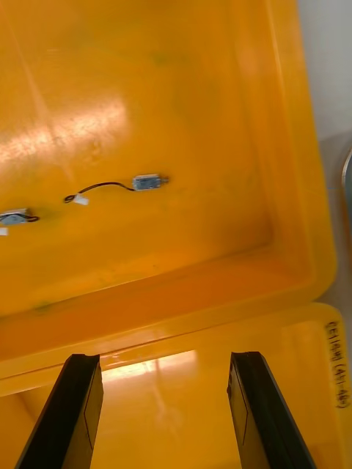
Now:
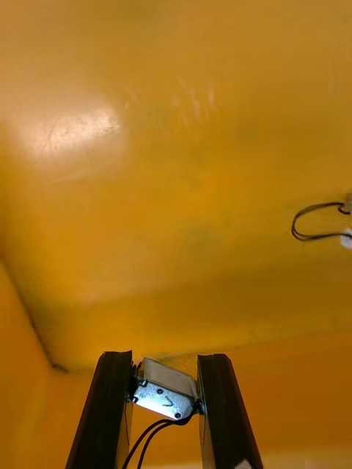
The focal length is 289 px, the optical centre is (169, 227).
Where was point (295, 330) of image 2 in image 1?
[131, 277]
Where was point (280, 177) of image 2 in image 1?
[90, 170]
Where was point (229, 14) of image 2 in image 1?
[34, 75]
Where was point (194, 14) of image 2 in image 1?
[14, 77]
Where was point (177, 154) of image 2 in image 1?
[22, 161]
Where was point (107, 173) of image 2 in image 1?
out of view
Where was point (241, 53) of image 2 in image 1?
[47, 97]
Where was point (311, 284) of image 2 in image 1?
[131, 242]
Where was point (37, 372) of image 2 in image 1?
out of view
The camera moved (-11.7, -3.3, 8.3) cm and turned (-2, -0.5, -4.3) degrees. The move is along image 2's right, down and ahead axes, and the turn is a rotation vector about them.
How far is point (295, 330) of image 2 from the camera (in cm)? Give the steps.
Same point in image 1: (131, 277)
Lens distortion: small
Without the rotation = (131, 277) rotated by (2, 0.5, 4.3) degrees = (131, 264)
Disparity in x = 131 − 295 = -164 px
Pixels from centre = 131 − 169 = -38 px
Depth = (focal length × move right − pixels from centre × move ahead) ÷ disparity = (289 × (-11.7) − (-38) × 8.3) ÷ (-164) = (-3381.3 − (-315.4)) ÷ (-164) = -3065.9 ÷ (-164) = 18.7 cm
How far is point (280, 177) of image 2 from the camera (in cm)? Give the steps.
Same point in image 1: (90, 170)
Lens distortion: small
Without the rotation = (90, 170) rotated by (2, 0.5, 4.3) degrees = (97, 154)
Disparity in x = 97 − 280 = -183 px
Pixels from centre = 97 − 169 = -72 px
Depth = (focal length × move right − pixels from centre × move ahead) ÷ disparity = (289 × (-11.7) − (-72) × 8.3) ÷ (-183) = (-3381.3 − (-597.6)) ÷ (-183) = -2783.7 ÷ (-183) = 15.2 cm
